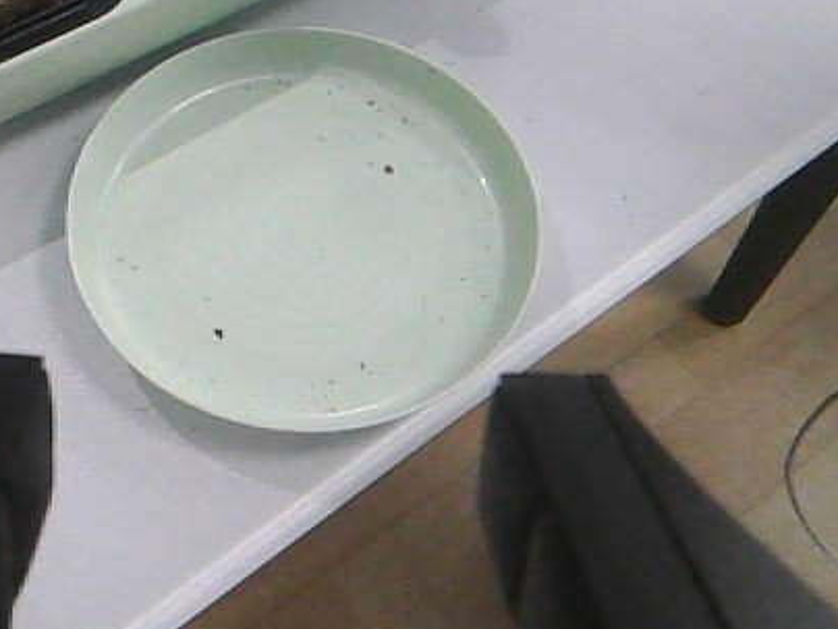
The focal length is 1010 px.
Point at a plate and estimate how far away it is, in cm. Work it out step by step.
Pixel: (303, 229)
Edges: (67, 230), (538, 230)
Size in pixels = 538 − 67 = 471 px
True size ≈ 18.3 cm
Depth = focal length × true size / size in pixels = 1010 × 18.3 / 471 = 39.2 cm
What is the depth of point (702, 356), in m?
1.270
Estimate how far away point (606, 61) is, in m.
0.469
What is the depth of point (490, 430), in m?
0.112
